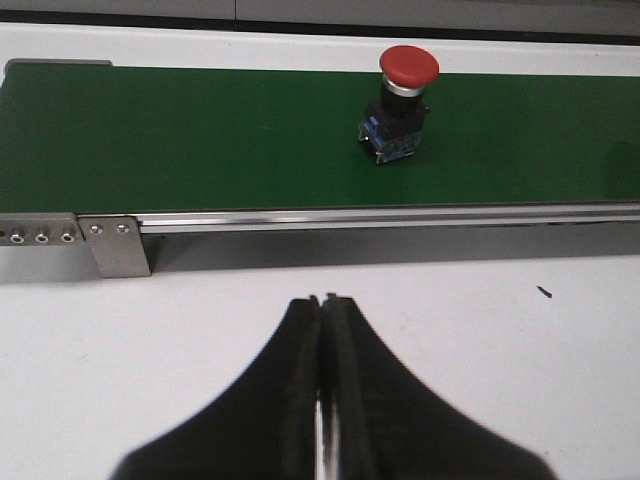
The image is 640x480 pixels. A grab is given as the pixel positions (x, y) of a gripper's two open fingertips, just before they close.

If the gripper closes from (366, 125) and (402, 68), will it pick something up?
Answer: Yes

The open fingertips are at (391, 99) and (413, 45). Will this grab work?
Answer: No

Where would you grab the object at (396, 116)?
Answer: [[356, 89], [442, 111]]

